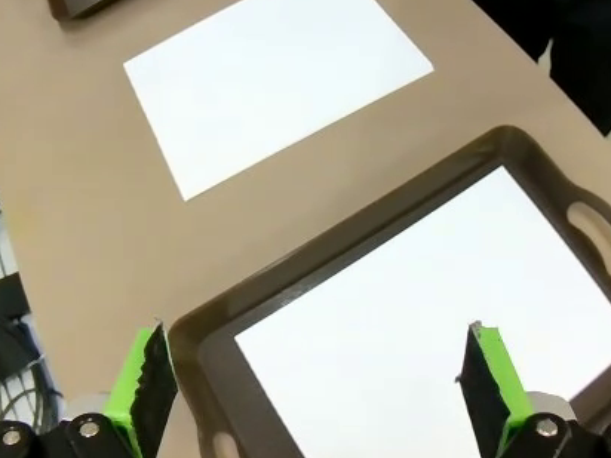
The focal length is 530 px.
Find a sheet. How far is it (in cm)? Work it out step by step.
Pixel: (276, 68)
Endpoints: (153, 132), (382, 11)
Apparent size = sqrt((382 - 153)**2 + (132 - 11)**2) = 259 px
Physical size ~ 29.5 cm
Distance from the camera = focal length * physical size / apparent size = 530 * 29.5 / 259 = 60.4 cm
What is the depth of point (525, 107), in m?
0.528
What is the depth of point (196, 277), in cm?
49.1
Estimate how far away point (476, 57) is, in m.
0.561
